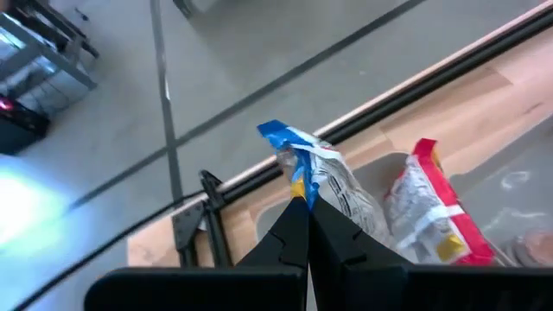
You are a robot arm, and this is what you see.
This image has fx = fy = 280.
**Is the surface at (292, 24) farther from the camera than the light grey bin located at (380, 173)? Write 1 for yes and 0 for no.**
1

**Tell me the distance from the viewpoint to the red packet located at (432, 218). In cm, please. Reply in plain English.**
Along the camera's viewing axis, the red packet located at (432, 218) is 23 cm out.

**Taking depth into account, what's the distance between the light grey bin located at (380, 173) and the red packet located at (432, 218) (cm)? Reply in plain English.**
The actual distance between the light grey bin located at (380, 173) and the red packet located at (432, 218) is close to 11 cm.

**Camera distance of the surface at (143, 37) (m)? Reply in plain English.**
The depth of the surface at (143, 37) is 2.79 m.

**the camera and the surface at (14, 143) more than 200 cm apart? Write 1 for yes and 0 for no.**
1

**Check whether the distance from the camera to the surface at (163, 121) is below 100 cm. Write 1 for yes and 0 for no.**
0

